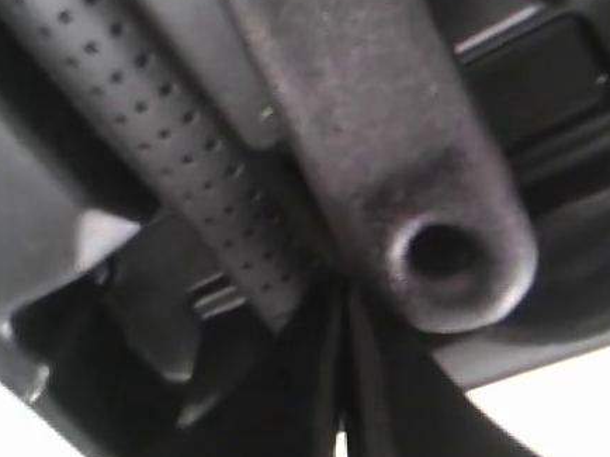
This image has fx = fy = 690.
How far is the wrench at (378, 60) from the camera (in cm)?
9.1
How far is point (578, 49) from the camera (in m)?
0.116
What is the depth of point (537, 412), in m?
0.166
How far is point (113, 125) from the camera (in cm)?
11.3
